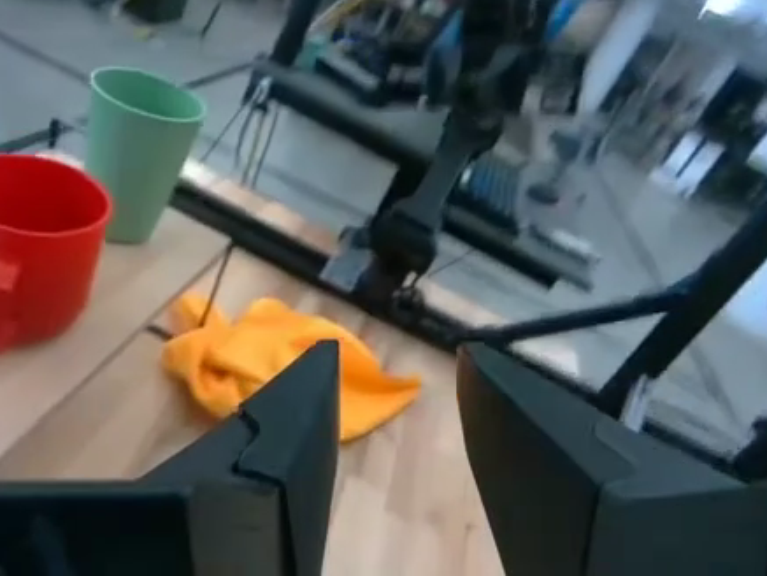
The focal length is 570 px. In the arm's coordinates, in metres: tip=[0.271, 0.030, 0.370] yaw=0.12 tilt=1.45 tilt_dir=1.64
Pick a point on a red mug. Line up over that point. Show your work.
Red mug: at (25, 208)
Where the gripper would land: below the image
Gap right in the image: about -0.173 m
Gap up in the image: about 0.250 m
Image right, in the arm's axes = (cos(yaw), sin(yaw)) = (cos(0.12), sin(0.12)) = (0.993, 0.120)
Image up, in the arm's axes = (-sin(yaw), cos(yaw)) = (-0.120, 0.993)
Move = gap right * image right + gap up * image up = -0.173 * (0.993, 0.120) + 0.250 * (-0.120, 0.993) = (-0.202, 0.227) m
Target = tip + move = (0.271, 0.030) + (-0.202, 0.227) = (0.069, 0.257) m
Length of the move = sqrt((-0.202)^2 + 0.227^2) = 0.304 m
Lined up to begin with (within 0.02 m)? 0.304 >= 0.02, so no
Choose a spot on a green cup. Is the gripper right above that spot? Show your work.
Green cup: at (130, 137)
Where the gripper would land: below the image
Gap right in the image: about -0.140 m
Gap up in the image: about 0.324 m
Image right, in the arm's axes = (cos(yaw), sin(yaw)) = (cos(0.12), sin(0.12)) = (0.993, 0.120)
Image up, in the arm's axes = (-sin(yaw), cos(yaw)) = (-0.120, 0.993)
Move = gap right * image right + gap up * image up = -0.140 * (0.993, 0.120) + 0.324 * (-0.120, 0.993) = (-0.178, 0.305) m
Target = tip + move = (0.271, 0.030) + (-0.178, 0.305) = (0.093, 0.335) m
Length of the move = sqrt((-0.178)^2 + 0.305^2) = 0.353 m
Lined up (within 0.02 m)? 0.353 >= 0.02, so no
